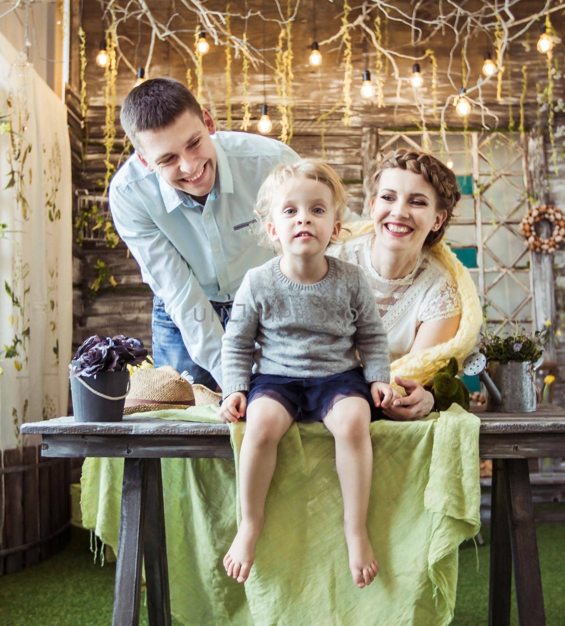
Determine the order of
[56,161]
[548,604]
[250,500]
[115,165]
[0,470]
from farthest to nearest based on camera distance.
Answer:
[115,165] > [56,161] > [0,470] > [548,604] > [250,500]

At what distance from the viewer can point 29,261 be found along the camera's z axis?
9.31 ft

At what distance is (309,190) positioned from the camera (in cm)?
143

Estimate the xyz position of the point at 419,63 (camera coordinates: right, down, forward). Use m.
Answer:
(1.02, -1.86, 4.80)

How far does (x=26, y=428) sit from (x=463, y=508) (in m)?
0.93

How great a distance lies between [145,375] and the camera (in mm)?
1713

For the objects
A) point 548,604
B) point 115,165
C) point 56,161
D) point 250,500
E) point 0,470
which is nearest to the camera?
point 250,500

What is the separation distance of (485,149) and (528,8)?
3.71 ft

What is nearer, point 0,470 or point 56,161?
point 0,470

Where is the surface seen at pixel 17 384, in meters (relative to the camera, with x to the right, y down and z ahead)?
(-1.12, 0.30, 2.71)

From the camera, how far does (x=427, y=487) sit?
1.34 metres

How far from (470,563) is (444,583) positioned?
5.06ft

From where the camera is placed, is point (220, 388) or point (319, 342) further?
point (220, 388)

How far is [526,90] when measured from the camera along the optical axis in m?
4.86

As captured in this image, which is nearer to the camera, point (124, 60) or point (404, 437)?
point (404, 437)

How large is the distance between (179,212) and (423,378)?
3.13 feet

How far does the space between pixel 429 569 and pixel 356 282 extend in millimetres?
635

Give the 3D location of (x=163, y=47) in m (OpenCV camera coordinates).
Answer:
(-0.89, -1.99, 4.81)

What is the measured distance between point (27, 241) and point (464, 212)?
3.26 m

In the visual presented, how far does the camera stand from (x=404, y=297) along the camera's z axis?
5.85 ft

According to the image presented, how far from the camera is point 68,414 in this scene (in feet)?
14.1

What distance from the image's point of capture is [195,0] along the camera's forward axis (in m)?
4.21

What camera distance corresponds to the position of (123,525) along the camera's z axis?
1.44 m
